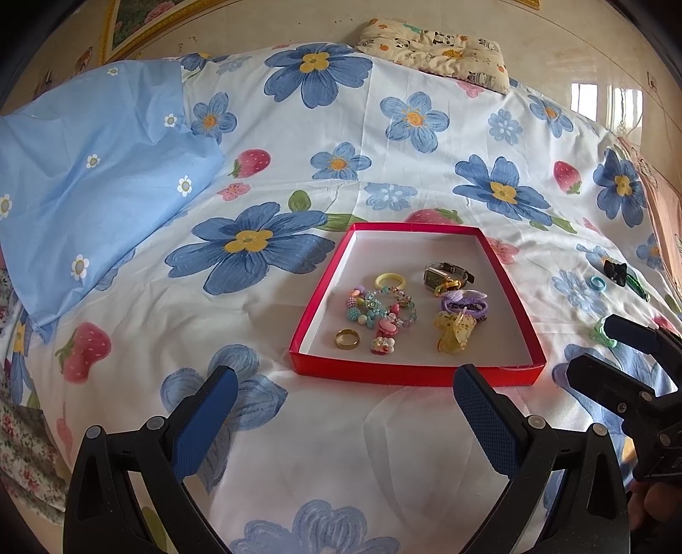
(1) farther from camera: the red tray at (x=416, y=375) or the surface at (x=439, y=207)?
Solution: surface at (x=439, y=207)
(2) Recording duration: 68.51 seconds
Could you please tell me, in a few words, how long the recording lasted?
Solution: 68.51 seconds
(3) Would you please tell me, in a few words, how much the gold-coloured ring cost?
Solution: Can't tell from a photo.
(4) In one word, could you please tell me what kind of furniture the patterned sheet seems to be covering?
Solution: Bed
(5) Is the surface at (x=377, y=196) out past 0.3 meters from the camera? (Y/N)
Solution: Y
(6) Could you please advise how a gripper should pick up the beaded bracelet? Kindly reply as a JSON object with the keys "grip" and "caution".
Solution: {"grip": "Close gently on a few of the beads and lift slowly", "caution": "Avoid pulling hard, as the string could snap or catch on nearby items"}
